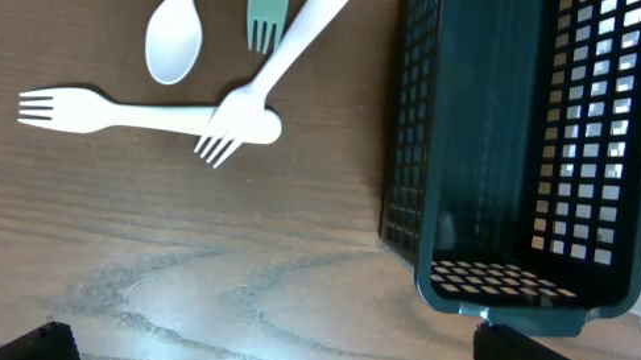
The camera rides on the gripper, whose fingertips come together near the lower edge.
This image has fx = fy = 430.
- Would you say the spoon at pixel (176, 30) is less than 360 mm from the gripper's fingertips? Answer in JSON.
- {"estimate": true}
- In which lateral direction, left or right, does the dark basket at pixel (538, 36) sit relative to the gripper? Answer in JSON.
- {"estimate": "right"}
- up or down, tool frame, gripper line to the dark basket at pixel (538, 36), how far
I need it in mm. Answer in JSON. Use signs: + is down.
- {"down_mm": -42}
- What depth would a depth sensor at the camera report for the dark basket at pixel (538, 36)? I need it in mm. Answer in JSON.
- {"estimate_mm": 298}
